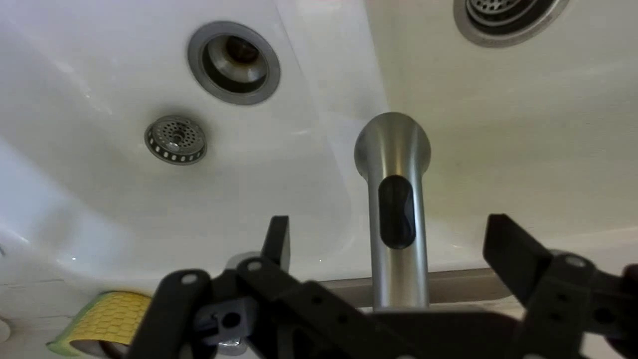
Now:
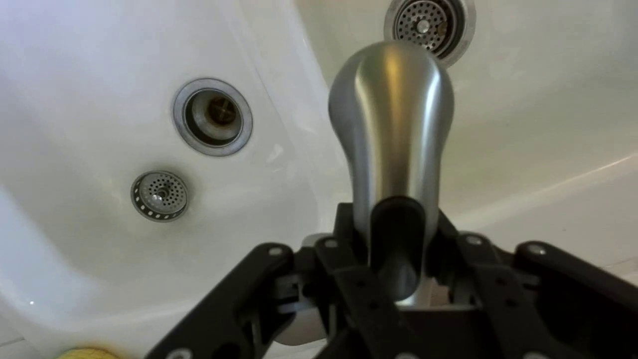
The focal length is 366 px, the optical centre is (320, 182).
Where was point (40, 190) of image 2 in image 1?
[48, 138]
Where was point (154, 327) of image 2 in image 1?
hidden
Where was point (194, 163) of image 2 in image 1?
[211, 109]
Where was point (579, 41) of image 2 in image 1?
out of view
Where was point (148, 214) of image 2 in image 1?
[164, 156]
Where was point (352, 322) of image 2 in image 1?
on the gripper
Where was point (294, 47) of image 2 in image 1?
[359, 73]
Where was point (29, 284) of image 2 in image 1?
[60, 240]
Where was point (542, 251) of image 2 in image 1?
on the gripper
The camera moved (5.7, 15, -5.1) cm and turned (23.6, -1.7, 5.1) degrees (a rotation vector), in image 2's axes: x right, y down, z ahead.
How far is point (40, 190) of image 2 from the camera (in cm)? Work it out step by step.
Same point in image 1: (48, 138)
Lens distortion: small
With the camera's turn undone = (48, 138) rotated by (-23.6, 1.7, -5.1) degrees = (55, 317)
Disparity in y = 317 - 190 = 127 px
Pixels from centre = 317 - 182 = 135 px
Depth = (focal length * move down - pixels from centre * move ahead) / disparity = (366 * 15 - 135 * (-5.1)) / 127 = (5490 - (-688.5)) / 127 = 6178.5 / 127 = 48.6 cm
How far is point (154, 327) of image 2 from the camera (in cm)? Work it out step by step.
Same point in image 1: hidden, so can't triangulate
Depth ≈ 41.9 cm
